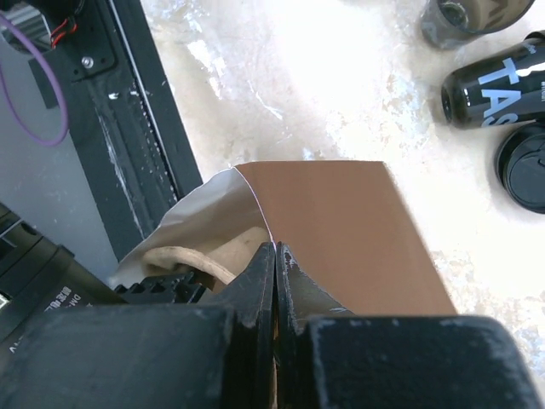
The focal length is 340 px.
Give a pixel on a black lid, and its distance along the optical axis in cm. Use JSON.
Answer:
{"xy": [524, 166], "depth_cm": 37.6}

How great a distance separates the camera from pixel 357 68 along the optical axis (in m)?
0.402

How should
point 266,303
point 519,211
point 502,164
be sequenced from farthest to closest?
1. point 519,211
2. point 502,164
3. point 266,303

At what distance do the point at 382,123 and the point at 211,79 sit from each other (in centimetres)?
22.0

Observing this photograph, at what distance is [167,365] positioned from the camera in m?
0.030

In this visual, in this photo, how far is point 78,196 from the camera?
17.96 inches

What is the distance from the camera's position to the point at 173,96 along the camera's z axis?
1.414ft

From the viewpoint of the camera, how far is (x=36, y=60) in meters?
0.435

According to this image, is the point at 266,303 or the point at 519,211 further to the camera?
the point at 519,211

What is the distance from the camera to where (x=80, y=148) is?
0.447 meters

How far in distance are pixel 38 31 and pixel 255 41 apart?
27.7 cm

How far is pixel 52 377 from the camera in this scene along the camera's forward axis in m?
0.030

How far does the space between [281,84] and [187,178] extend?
0.559 ft

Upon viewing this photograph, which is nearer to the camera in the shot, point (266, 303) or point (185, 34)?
point (266, 303)

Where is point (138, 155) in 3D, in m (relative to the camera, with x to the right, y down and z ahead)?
(-0.187, -0.072, 0.443)

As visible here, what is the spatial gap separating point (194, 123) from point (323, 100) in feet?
0.546

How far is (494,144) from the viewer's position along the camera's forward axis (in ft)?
1.300

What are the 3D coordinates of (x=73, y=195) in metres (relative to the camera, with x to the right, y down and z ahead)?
(-0.283, -0.019, 0.457)
